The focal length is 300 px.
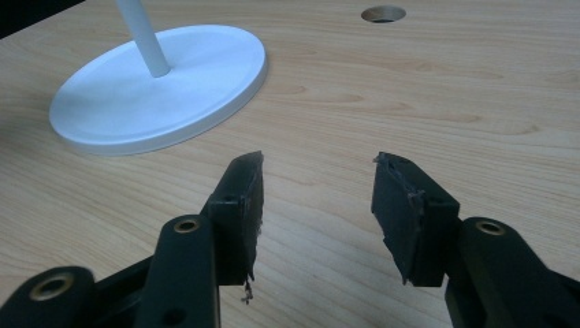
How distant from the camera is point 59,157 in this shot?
24.0 centimetres

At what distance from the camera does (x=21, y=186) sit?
223 millimetres

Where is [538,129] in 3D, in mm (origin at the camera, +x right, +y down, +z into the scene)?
(162, -23, 192)

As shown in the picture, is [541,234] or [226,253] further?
[541,234]

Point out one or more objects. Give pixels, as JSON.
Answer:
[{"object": "tabletop", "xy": [383, 12]}]

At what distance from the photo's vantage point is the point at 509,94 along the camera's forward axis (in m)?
0.218

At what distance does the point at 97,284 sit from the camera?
0.064m

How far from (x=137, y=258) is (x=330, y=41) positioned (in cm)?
26.6

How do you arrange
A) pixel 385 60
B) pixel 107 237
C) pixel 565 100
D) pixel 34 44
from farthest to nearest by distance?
pixel 34 44, pixel 385 60, pixel 565 100, pixel 107 237

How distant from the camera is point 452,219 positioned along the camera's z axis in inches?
2.81

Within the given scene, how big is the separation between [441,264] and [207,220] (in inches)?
2.37

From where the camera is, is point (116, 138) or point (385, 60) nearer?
point (116, 138)

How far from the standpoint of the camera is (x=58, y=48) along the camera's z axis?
407 mm

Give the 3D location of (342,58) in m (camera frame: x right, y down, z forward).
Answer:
(0.051, -0.101, 0.285)

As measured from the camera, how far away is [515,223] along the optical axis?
15.2cm

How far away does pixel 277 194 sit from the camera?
0.185m

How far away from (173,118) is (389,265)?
0.622ft

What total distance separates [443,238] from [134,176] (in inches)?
8.08
